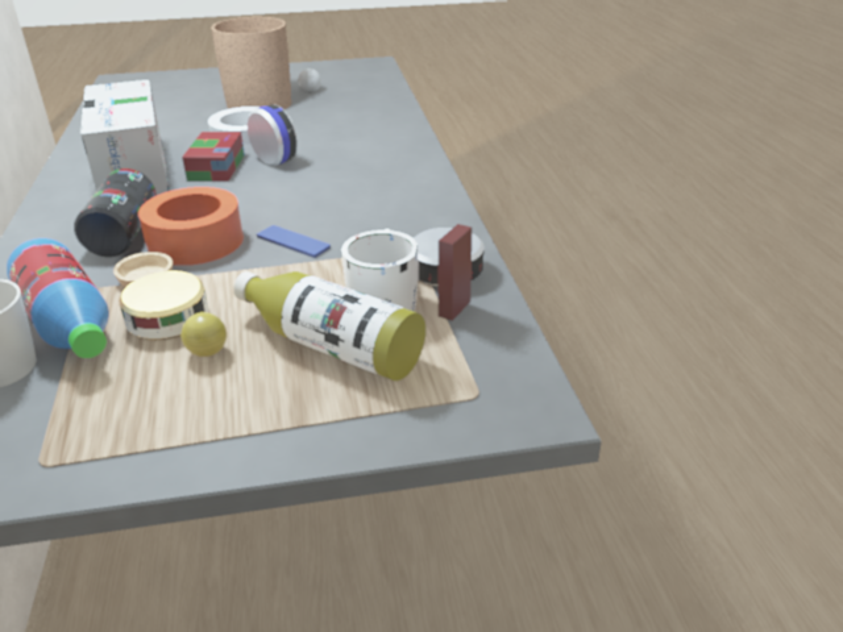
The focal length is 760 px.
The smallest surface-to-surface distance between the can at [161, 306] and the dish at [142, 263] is 21 mm.
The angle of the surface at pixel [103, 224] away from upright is 0 degrees.
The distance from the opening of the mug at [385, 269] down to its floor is 66 mm.
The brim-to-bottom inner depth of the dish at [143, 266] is 14 mm.
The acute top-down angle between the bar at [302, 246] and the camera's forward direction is 55 degrees.
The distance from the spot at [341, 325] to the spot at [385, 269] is 87 mm.
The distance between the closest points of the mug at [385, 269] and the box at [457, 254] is 25 mm.
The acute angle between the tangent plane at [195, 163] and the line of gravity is 2 degrees.
